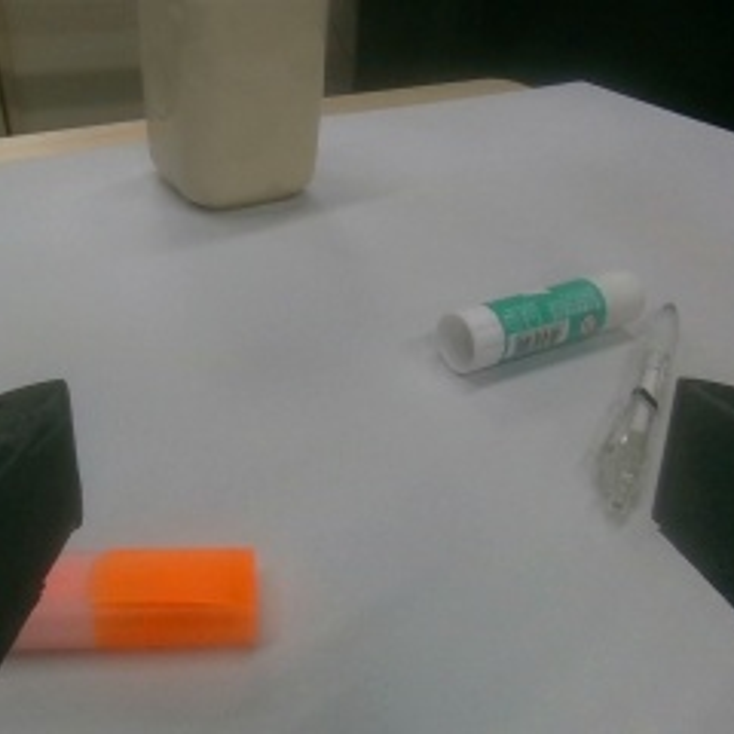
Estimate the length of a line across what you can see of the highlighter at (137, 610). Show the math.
Physical size: about 2.6 cm
Opposite edges: (137, 548), (137, 652)
Size in the image = 652 - 548 = 104 px
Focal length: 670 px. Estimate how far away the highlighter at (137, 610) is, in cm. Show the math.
Depth = focal length * physical size / size in the image = 670 * 2.6 / 104 = 16.8 cm
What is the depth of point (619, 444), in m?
0.232
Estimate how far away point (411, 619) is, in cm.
18.3
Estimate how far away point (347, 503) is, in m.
0.213
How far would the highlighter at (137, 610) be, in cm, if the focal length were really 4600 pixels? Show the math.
Depth = focal length * physical size / size in the image = 4600 * 2.6 / 104 = 115.0 cm
